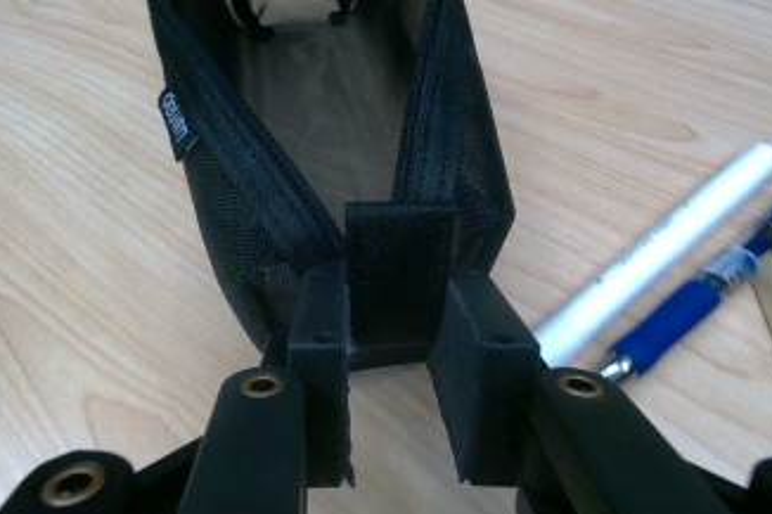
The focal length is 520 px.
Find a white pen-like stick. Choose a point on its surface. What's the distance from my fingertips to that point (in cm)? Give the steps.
Where the fingertips would meet: at (380, 313), depth ≈ 11.2 cm
White pen-like stick: at (571, 325), depth ≈ 15.1 cm
Forward = object depth − fingertip depth = 15.1 − 11.2 = 3.9 cm
Right of the fingertips ≈ 5.9 cm
Down from the fingertips ≈ 0.6 cm
Distance = √(forward² + right² + down²) = √(3.9² + 5.9² + 0.6²) = 7.1 cm
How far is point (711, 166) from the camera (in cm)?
19.6
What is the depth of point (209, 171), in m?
0.108
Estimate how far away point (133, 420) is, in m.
0.151
